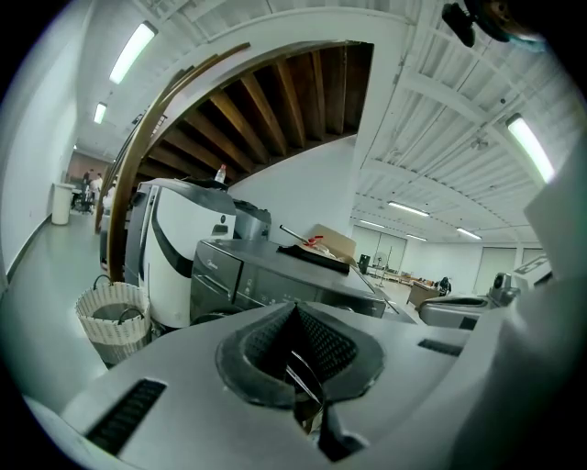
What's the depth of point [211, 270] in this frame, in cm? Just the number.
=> 38.0
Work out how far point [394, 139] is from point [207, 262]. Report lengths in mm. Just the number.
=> 2408
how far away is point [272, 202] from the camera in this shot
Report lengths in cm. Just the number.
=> 183.2
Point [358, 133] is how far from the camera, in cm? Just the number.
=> 145.4
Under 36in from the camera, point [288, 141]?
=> No
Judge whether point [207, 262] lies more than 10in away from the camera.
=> Yes
